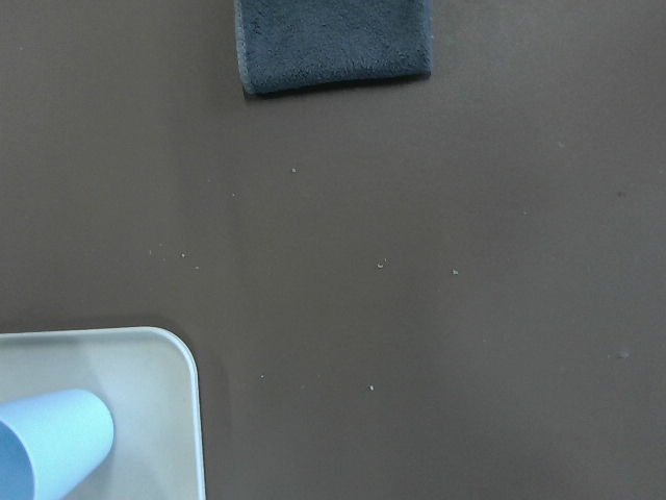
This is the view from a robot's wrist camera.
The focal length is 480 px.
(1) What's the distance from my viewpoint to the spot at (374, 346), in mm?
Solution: roughly 305 mm
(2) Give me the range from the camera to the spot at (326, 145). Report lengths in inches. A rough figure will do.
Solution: roughly 12 in
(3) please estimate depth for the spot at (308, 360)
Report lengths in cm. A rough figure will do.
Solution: roughly 31 cm
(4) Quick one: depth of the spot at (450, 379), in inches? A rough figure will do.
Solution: roughly 12 in
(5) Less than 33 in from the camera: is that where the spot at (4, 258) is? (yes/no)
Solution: yes
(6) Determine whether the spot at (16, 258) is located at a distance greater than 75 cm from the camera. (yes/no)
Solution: no
